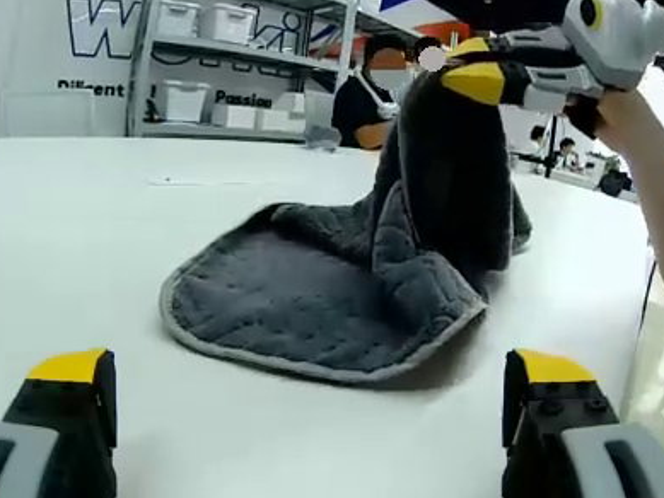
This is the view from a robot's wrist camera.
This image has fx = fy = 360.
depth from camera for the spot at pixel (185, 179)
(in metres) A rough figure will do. About 0.55 m.
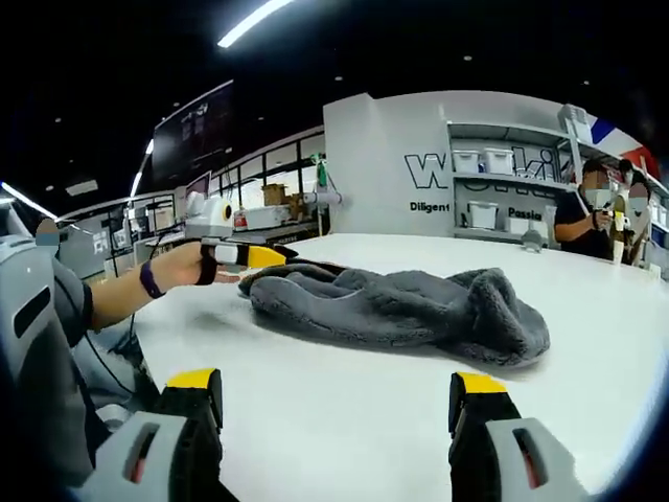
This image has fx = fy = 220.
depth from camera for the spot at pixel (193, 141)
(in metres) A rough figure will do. About 0.69 m.
